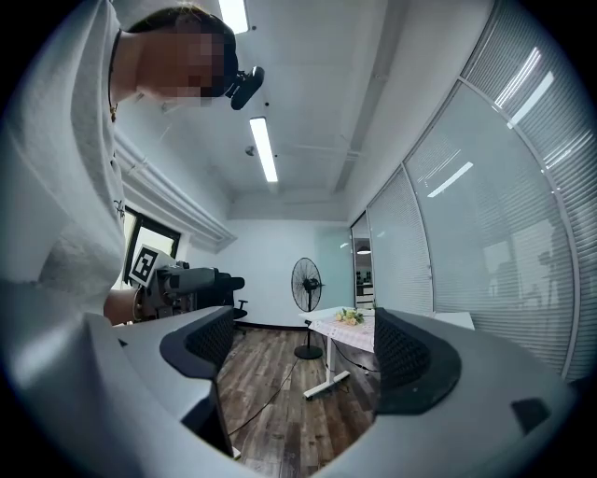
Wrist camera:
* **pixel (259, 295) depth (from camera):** 9.3 ft
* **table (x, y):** (346, 330)
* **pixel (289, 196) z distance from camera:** 11.6 ft
